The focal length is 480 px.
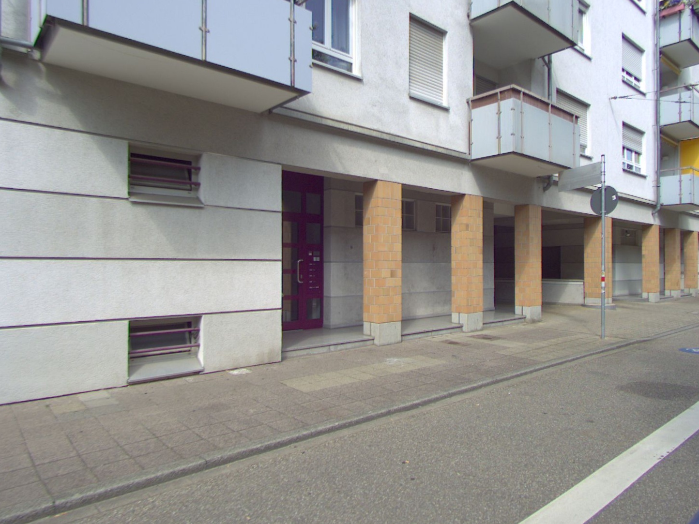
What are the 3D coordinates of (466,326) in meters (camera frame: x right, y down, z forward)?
(2.44, 1.29, 10.10)

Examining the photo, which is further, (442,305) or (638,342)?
(442,305)

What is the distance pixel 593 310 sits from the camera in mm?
13989

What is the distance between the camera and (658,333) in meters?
10.6

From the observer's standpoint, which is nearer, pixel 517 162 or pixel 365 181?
pixel 365 181

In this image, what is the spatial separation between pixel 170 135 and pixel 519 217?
8822mm

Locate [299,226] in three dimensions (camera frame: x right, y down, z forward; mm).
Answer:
(-947, -651, 9170)

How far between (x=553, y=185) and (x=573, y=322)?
343 cm

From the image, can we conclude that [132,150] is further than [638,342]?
No

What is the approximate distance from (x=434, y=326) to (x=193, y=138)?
5759mm

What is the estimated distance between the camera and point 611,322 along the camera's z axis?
11895 mm

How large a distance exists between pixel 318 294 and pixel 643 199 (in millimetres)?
13113

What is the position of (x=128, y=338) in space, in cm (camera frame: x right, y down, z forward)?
(-269, 89, 581)

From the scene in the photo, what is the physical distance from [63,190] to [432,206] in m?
8.00

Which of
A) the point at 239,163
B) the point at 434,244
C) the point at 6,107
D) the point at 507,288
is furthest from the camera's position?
the point at 507,288

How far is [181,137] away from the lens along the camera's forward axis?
19.9 feet

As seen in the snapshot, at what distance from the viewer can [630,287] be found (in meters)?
19.4

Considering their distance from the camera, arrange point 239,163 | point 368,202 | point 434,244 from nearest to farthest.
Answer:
point 239,163 → point 368,202 → point 434,244

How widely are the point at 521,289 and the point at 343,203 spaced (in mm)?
5276

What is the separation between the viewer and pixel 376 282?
8.42 meters

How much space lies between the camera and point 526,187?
1166cm

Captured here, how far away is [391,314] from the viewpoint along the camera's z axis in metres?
8.57

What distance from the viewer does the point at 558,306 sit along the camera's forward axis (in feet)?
48.4
